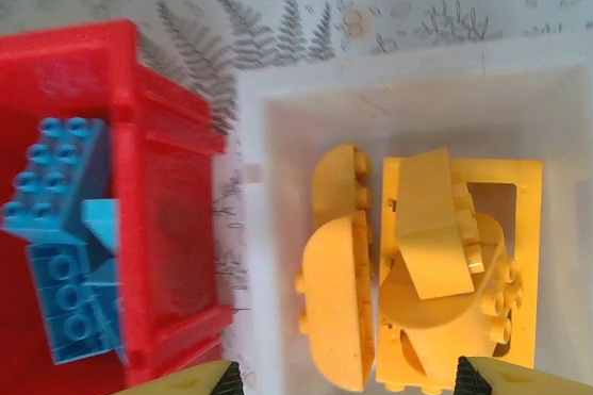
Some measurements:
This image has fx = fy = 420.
Q: Would the white bin at (540, 98) get closer to the centre if the camera's view shifted right?
A: yes
Q: If I flick the blue brick at (67, 171) sideways toward whichever left-or-right border of the image is closest, does it go right or left?
A: left
Q: Is there more horizontal room between the blue brick at (67, 171) and the right edge of the photo than between it and the left edge?
A: yes
